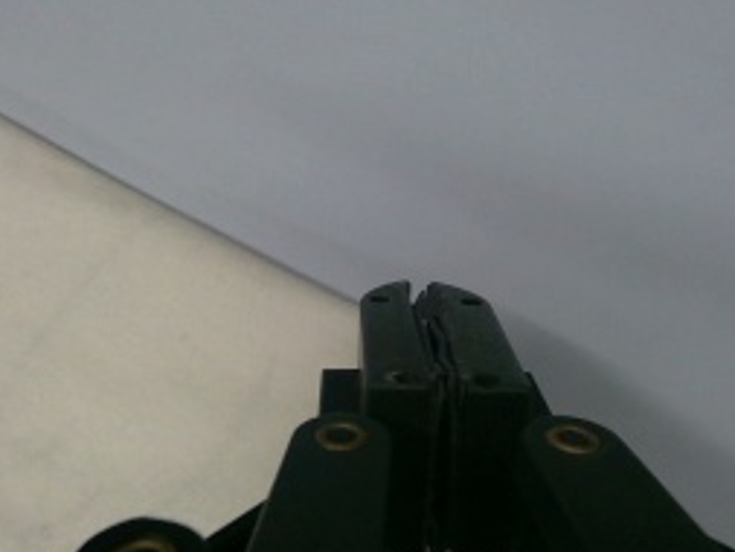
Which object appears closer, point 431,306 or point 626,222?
point 431,306

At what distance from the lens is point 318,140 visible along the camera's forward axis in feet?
0.51

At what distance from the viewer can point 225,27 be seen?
17.7 cm

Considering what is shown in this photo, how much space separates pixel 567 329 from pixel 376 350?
5.6cm

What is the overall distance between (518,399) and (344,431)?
0.02 meters

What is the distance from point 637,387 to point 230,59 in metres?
0.13

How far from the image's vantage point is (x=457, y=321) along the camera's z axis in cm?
9.0

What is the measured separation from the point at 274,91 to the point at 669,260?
0.335ft

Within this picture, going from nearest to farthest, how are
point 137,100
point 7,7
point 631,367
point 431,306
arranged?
point 431,306 < point 631,367 < point 137,100 < point 7,7

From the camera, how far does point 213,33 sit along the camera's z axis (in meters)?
0.18

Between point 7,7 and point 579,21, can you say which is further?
point 7,7

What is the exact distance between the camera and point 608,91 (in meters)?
0.15

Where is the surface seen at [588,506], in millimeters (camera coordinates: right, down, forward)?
(20, 21, 57)

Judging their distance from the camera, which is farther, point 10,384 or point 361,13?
point 361,13

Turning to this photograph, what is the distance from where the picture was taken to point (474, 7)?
6.68 inches

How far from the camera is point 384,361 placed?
8.0 centimetres

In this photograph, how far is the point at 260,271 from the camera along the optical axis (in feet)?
0.45

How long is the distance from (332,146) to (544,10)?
68 millimetres

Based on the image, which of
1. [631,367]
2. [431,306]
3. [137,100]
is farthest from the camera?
[137,100]

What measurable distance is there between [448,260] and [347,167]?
0.113 feet

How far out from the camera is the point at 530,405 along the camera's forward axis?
7.3 centimetres

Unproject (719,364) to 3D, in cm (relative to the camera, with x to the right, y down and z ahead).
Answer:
(6.5, 1.6, 11.8)

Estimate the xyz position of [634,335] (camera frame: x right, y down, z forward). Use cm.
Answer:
(5.2, 1.2, 12.2)
